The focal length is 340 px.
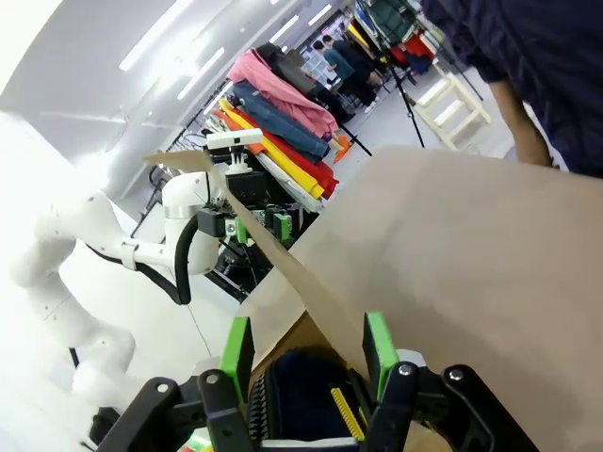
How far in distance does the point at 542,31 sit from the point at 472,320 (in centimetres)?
28.1

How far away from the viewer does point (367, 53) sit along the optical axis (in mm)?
4710

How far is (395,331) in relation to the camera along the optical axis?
1.201ft

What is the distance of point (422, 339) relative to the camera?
0.323 meters

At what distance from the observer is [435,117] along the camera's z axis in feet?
7.938

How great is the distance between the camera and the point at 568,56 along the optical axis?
0.211 meters

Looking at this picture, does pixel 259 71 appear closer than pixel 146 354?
No

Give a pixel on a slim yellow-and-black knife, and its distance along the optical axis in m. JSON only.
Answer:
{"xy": [344, 414], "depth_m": 0.292}

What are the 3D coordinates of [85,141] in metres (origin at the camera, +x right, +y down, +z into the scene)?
(-2.306, -0.957, 3.027)

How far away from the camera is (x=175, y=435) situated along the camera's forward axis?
0.093 metres

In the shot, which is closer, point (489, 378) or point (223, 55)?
point (489, 378)

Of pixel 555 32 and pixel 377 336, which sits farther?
pixel 555 32

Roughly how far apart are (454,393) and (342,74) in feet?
20.185

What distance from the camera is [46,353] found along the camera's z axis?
155.9 centimetres

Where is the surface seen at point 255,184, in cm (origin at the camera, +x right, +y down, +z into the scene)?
(-6.2, -6.3, 44.5)

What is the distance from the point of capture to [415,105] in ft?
7.743

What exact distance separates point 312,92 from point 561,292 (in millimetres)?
1889

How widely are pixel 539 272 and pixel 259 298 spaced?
0.660 meters
